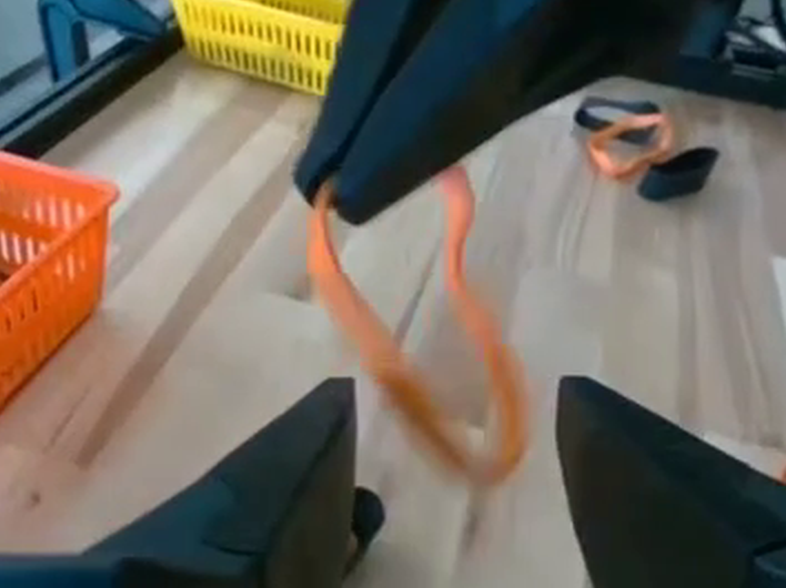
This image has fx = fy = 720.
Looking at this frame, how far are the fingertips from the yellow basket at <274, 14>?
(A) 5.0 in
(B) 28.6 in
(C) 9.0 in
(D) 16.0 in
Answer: D
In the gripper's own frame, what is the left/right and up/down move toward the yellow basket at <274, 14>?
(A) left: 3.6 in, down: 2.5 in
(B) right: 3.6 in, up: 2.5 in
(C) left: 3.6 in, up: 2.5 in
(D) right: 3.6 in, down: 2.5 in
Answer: C
